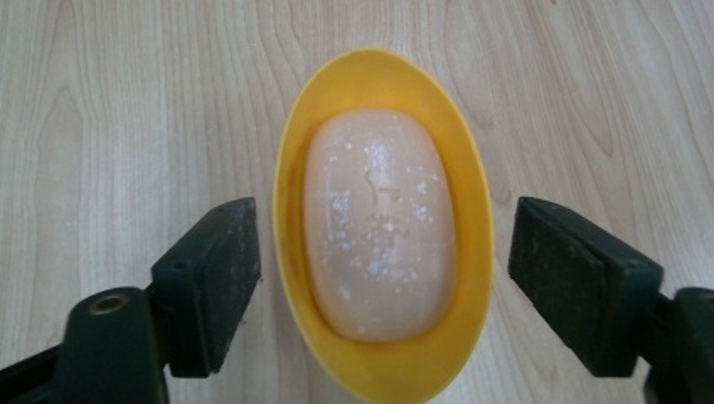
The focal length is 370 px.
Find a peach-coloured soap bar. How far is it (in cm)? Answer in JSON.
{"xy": [378, 217], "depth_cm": 12.7}
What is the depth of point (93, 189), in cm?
18.5
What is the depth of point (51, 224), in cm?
18.0
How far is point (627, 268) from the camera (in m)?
0.065
